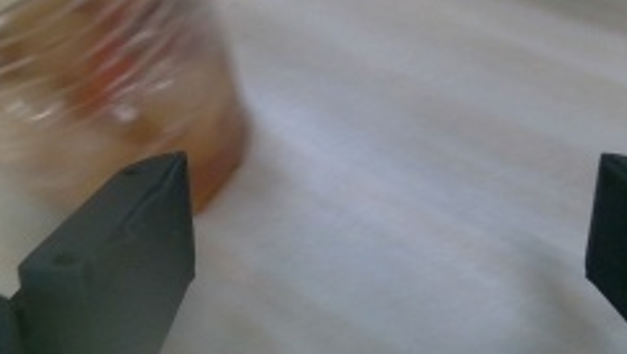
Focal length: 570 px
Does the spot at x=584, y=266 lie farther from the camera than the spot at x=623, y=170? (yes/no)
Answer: Yes.
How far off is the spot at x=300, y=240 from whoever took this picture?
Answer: 5.1 in.
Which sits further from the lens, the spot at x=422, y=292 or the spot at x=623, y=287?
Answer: The spot at x=422, y=292.
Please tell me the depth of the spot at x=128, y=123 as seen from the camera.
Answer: 4.3 in.
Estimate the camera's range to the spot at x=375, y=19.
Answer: 6.1 in.
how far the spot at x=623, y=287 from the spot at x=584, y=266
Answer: 1.4 in.
